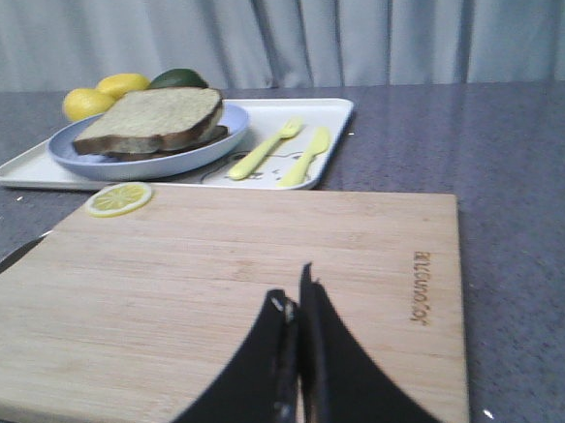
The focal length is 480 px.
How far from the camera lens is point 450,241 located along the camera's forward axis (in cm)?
33.0

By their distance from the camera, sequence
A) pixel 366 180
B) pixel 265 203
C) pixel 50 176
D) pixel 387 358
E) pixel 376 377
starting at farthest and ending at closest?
pixel 50 176 > pixel 366 180 > pixel 265 203 > pixel 387 358 > pixel 376 377

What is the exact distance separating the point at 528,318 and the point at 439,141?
0.274 metres

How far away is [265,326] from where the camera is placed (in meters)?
0.094

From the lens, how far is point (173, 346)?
276 mm

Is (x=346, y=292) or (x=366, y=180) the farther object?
(x=366, y=180)

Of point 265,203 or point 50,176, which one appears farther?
point 50,176

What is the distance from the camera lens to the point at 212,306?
300 millimetres

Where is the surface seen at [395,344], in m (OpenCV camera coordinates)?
(0.060, 0.071, 0.258)

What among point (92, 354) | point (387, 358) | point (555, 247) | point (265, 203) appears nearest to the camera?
point (387, 358)

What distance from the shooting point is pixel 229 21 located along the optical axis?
732 millimetres

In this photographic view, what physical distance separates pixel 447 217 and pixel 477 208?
5.4cm

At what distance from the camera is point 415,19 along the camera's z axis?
65.9cm

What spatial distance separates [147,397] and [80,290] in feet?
0.375

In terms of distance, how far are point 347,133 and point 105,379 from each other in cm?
39.9

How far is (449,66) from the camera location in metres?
0.682

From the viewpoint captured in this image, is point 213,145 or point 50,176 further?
point 50,176

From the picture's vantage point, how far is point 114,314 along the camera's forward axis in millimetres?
306

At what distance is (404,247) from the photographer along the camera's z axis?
0.330m

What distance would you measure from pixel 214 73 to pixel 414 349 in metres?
0.640

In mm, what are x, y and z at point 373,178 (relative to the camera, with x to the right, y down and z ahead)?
(88, -32, 461)

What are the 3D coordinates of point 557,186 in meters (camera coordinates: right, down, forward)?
(0.237, -0.022, 0.412)

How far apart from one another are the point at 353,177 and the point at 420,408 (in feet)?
1.338
